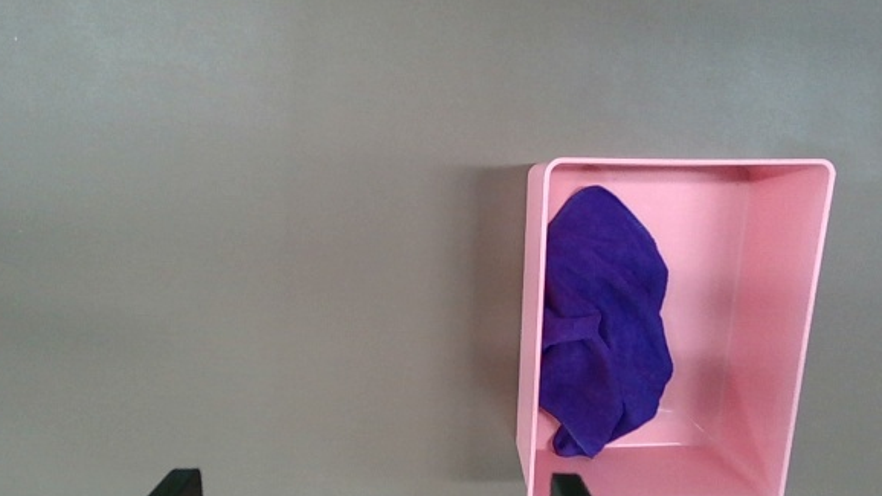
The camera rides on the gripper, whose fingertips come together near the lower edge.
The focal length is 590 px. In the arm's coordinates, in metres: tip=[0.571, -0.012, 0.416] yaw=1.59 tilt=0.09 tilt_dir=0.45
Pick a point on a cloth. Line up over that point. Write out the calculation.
Cloth: at (606, 363)
Where the gripper would land: (390, 248)
Offset right in the picture: about 0.206 m
Offset up in the picture: about -0.109 m
Picture right, in the arm's axes = (cos(yaw), sin(yaw)) = (cos(1.59), sin(1.59)) = (-0.019, 1.000)
Picture up, in the arm's axes = (-sin(yaw), cos(yaw)) = (-1.000, -0.019)
Move = offset right * picture right + offset up * picture up = 0.206 * (-0.019, 1.000) + (-0.109) * (-1.000, -0.019) = (0.105, 0.208) m
Goal = tip + move = (0.571, -0.012) + (0.105, 0.208) = (0.676, 0.196) m
Length of the move = sqrt(0.105^2 + 0.208^2) = 0.233 m
Lined up already (within 0.02 m)? 0.233 >= 0.02, so no
